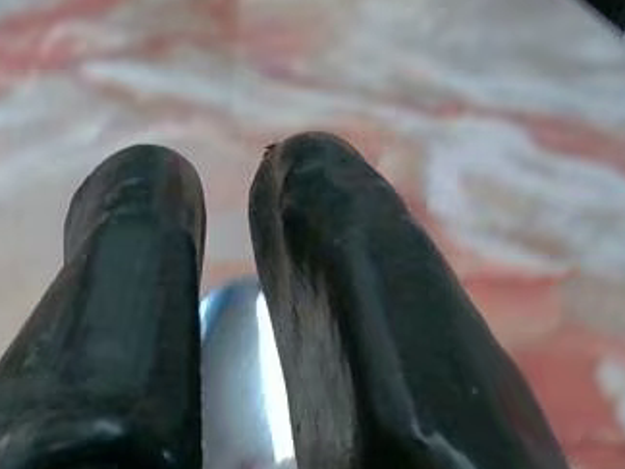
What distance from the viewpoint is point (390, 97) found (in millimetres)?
328

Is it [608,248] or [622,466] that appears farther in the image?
[608,248]

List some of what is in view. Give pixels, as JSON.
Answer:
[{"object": "spoon", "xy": [249, 402]}]

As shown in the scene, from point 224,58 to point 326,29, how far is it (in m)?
0.058

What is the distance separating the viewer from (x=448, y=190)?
279mm

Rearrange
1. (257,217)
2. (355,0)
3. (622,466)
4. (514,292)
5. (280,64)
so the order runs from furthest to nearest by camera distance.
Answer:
(355,0) > (280,64) > (514,292) > (622,466) > (257,217)

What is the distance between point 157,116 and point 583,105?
174mm

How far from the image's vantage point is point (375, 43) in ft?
1.207

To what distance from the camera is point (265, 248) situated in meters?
0.099

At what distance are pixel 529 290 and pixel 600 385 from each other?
0.037m

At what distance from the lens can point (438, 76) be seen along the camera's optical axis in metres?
0.348

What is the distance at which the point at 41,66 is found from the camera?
322 mm

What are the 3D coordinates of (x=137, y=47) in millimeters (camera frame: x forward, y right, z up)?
(343, -78, 83)

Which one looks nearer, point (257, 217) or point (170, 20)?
point (257, 217)

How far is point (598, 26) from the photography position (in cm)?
40.7

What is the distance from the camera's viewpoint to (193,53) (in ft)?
1.125

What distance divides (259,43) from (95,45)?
0.073 m

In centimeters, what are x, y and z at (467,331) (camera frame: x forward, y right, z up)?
(7.3, 1.4, -0.9)
